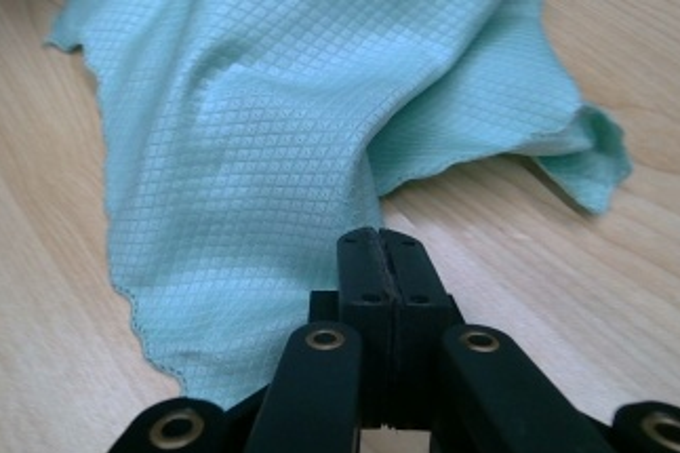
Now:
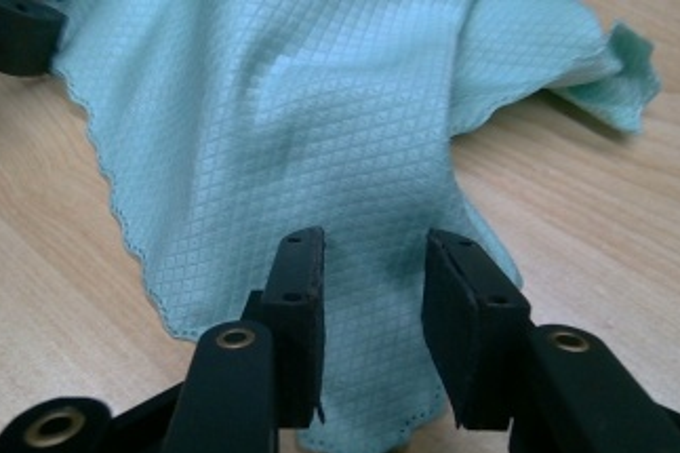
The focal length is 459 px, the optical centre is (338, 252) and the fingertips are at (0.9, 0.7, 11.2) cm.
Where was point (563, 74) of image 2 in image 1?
[521, 145]
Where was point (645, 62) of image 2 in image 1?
[618, 143]
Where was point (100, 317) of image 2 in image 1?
[76, 304]
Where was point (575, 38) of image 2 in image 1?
[552, 110]
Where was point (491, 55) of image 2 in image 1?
[475, 111]
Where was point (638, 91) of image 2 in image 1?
[612, 170]
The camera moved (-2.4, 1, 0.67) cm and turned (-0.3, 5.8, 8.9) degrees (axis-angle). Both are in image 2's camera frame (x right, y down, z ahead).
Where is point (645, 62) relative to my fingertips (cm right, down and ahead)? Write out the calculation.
Same point in image 1: (618, 143)
Lens distortion: small
With the camera's turn undone = (618, 143) rotated by (0.3, -5.8, -8.9) degrees = (539, 110)
Parallax in x = 539 - 645 = -106 px
Pixels from centre = 539 - 338 = 201 px
Depth = (focal length * move right - pixels from centre * move ahead) / parallax = (459 * (-2.4) - 201 * 0.67) / (-106) = (-1101.6 - 134.67) / (-106) = -1236.27 / (-106) = 11.7 cm
Right of the camera = (x - centre x) * depth / focal length = (645 - 338) * 11.7 / 459 = 7.8 cm
Down from the camera = (y - centre y) * depth / focal length = (62 - 252) * 11.7 / 459 = -4.8 cm
Offset = (right, down, depth) - fingertips = (7.8, -4.8, 11.7) - (0.9, 0.7, 11.2) = (6.9, -5.5, 0.5) cm
Between the fingers? no
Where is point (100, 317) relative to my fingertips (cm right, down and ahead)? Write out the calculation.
Same point in image 1: (76, 304)
Lens distortion: small
With the camera's turn undone = (76, 304) rotated by (0.3, -5.8, -8.9) degrees = (23, 351)
Parallax in x = 23 - 100 = -77 px
Pixels from centre = 23 - 338 = -315 px
Depth = (focal length * move right - pixels from centre * move ahead) / parallax = (459 * (-2.4) - (-315) * 0.67) / (-77) = (-1101.6 - (-211.05)) / (-77) = -890.55 / (-77) = 11.6 cm
Right of the camera = (x - centre x) * depth / focal length = (100 - 338) * 11.6 / 459 = -6.0 cm
Down from the camera = (y - centre y) * depth / focal length = (317 - 252) * 11.6 / 459 = 1.6 cm
Offset = (right, down, depth) - fingertips = (-6.0, 1.6, 11.6) - (0.9, 0.7, 11.2) = (-6.9, 0.9, 0.4) cm
Between the fingers? no
